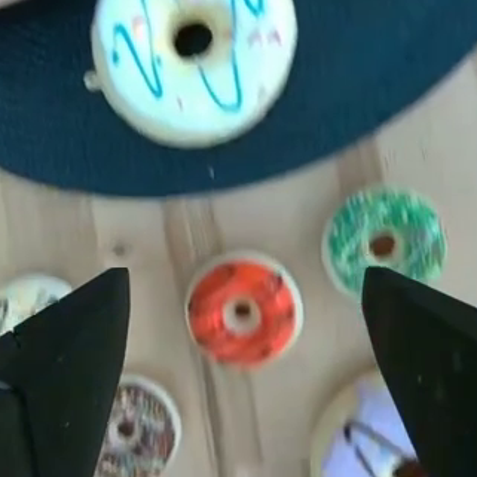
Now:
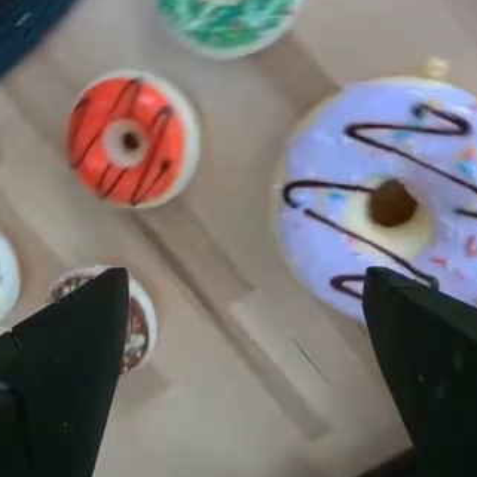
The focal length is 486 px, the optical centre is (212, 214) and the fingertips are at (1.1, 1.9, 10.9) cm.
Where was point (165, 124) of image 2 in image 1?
[282, 323]
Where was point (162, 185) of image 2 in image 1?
[252, 361]
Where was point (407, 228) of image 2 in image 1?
out of view
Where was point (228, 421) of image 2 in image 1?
out of view
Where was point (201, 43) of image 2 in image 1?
[342, 284]
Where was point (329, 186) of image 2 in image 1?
[382, 442]
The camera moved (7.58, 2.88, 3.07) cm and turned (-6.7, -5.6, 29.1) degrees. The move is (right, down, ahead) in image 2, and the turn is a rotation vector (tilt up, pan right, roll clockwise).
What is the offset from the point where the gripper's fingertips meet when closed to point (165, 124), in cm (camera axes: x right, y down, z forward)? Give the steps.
In image 1: (282, 323)
Lens distortion: small
Corrected for the turn = (282, 323) rotated by (6.7, 5.6, -29.1) degrees = (359, 209)
Shift in x = 359 − 165 = 194 px
Pixels from centre = 359 − 212 = 147 px
Depth = (focal length × move right − pixels from centre × move ahead) / shift = (486 × 7.58 − 147 × 3.07) / 194 = (3683.88 − 451.29) / 194 = 3232.59 / 194 = 16.7 cm
Right of the camera = (x − centre x) × depth / focal length = (165 − 212) × 16.7 / 486 = -1.6 cm
Down from the camera = (y − centre y) × depth / focal length = (124 − 214) × 16.7 / 486 = -3.1 cm
Offset = (right, down, depth) − fingertips = (-1.6, -3.1, 16.7) − (1.1, 1.9, 10.9) = (-2.7, -5.0, 5.8) cm
Is that point where the fingertips would close? no
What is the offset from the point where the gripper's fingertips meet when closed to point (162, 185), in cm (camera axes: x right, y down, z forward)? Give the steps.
In image 1: (252, 361)
Lens distortion: small
Corrected for the turn = (252, 361) rotated by (6.7, 5.6, -29.1) degrees = (349, 256)
Shift in x = 349 − 162 = 187 px
Pixels from centre = 349 − 212 = 137 px
Depth = (focal length × move right − pixels from centre × move ahead) / shift = (486 × 7.58 − 137 × 3.07) / 187 = (3683.88 − 420.59) / 187 = 3263.29 / 187 = 17.5 cm
Right of the camera = (x − centre x) × depth / focal length = (162 − 212) × 17.5 / 486 = -1.8 cm
Down from the camera = (y − centre y) × depth / focal length = (185 − 214) × 17.5 / 486 = -1.0 cm
Offset = (right, down, depth) − fingertips = (-1.8, -1.0, 17.5) − (1.1, 1.9, 10.9) = (-2.9, -2.9, 6.6) cm
Is that point where the fingertips would close? no
